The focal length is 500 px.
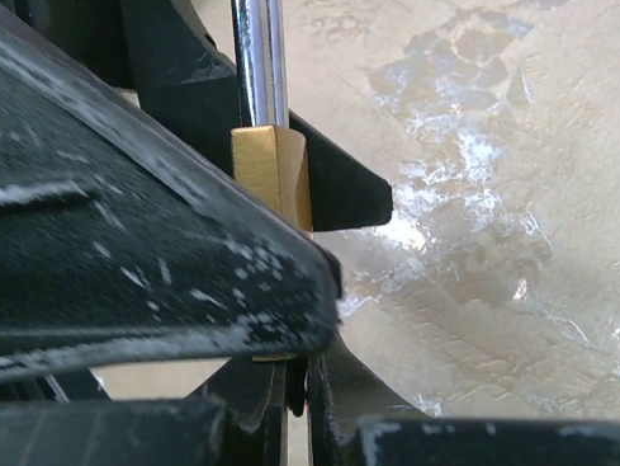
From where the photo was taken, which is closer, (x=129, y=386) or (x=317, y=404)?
(x=317, y=404)

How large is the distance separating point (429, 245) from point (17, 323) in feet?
0.67

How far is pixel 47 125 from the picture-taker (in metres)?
0.06

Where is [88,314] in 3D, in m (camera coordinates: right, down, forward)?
(-0.030, 0.011, 0.066)

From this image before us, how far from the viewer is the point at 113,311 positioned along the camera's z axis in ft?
0.21

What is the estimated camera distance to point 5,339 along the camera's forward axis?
0.221 feet

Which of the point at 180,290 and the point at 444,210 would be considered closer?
the point at 180,290

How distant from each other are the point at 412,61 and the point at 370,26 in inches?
1.86

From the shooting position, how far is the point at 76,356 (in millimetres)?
65

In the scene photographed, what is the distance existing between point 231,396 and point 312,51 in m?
0.30

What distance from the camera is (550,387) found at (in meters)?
0.20

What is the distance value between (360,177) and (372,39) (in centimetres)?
19.9

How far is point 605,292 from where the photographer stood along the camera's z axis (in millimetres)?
198

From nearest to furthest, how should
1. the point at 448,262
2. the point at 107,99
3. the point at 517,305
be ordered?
the point at 107,99 → the point at 517,305 → the point at 448,262

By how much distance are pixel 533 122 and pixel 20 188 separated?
0.23 m

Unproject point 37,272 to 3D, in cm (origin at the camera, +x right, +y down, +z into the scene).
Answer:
(-3.7, 0.5, 6.6)

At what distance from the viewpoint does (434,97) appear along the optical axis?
0.28 meters

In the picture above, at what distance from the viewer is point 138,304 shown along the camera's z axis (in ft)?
0.21

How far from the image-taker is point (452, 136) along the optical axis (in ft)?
0.85

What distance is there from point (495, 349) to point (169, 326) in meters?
0.18

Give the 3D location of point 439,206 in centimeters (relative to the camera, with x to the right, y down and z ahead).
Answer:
(6.4, -1.3, 25.1)

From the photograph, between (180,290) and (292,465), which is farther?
(292,465)

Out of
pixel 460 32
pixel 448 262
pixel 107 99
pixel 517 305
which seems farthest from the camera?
pixel 460 32
